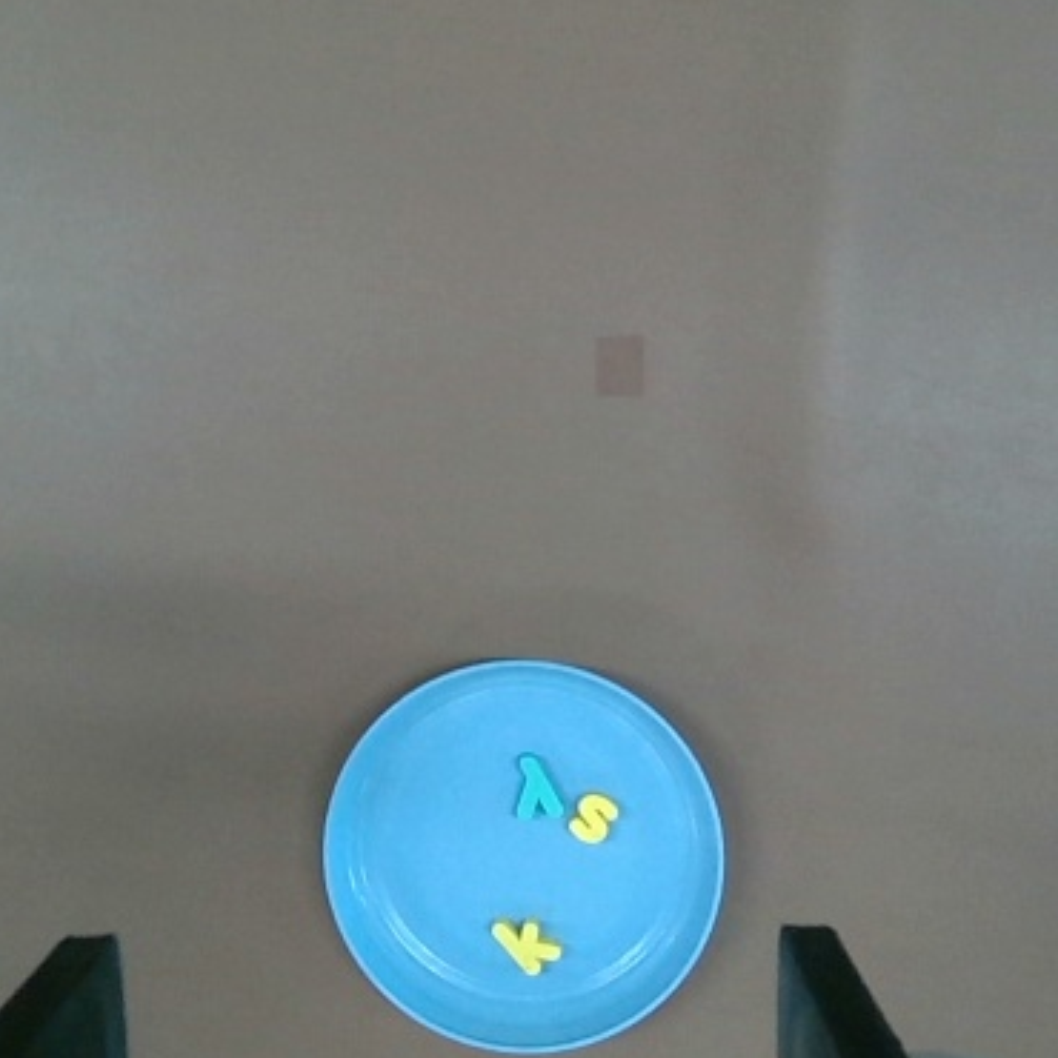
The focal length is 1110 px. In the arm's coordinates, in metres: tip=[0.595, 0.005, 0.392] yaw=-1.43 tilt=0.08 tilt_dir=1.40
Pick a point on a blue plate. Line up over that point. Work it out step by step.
Blue plate: at (470, 822)
Where the gripper would land: (567, 605)
Gap right in the picture ≈ -0.051 m
Gap up in the picture ≈ -0.110 m
Picture right, in the arm's axes = (cos(yaw), sin(yaw)) = (cos(-1.43), sin(-1.43)) = (0.140, -0.990)
Picture up, in the arm's axes = (-sin(yaw), cos(yaw)) = (0.990, 0.140)
Move = gap right * picture right + gap up * picture up = -0.051 * (0.140, -0.990) + (-0.110) * (0.990, 0.140) = (-0.116, 0.035) m
New position = tip + move = (0.595, 0.005) + (-0.116, 0.035) = (0.479, 0.040) m
Distance to move = sqrt((-0.116)^2 + 0.035^2) = 0.121 m
Lined up before moving (within 0.02 m)? 0.121 >= 0.02, so no
